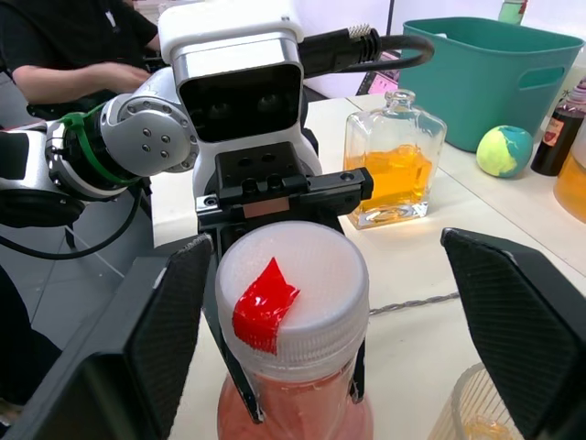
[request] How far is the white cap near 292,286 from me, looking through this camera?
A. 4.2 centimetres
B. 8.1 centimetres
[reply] B
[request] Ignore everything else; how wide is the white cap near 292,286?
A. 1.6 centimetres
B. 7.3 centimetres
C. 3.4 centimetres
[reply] C
